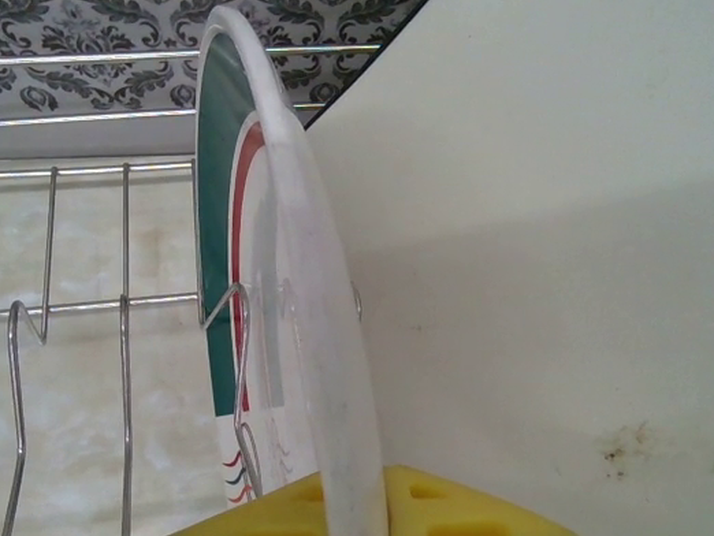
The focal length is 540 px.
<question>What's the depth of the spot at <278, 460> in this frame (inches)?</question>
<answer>Along the camera's viewing axis, the spot at <278, 460> is 6.7 in out.</answer>
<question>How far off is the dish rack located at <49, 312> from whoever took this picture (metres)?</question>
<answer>In this image, the depth of the dish rack located at <49, 312> is roughly 0.235 m.</answer>
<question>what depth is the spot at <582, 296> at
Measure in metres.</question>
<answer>The spot at <582, 296> is at a depth of 0.112 m.</answer>
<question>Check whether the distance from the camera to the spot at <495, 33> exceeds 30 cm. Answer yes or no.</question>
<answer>No.</answer>
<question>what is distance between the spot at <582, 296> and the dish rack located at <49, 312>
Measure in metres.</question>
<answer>The estimated distance from the dish rack located at <49, 312> to the spot at <582, 296> is 0.221 m.</answer>
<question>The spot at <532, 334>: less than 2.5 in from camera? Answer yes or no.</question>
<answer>No.</answer>
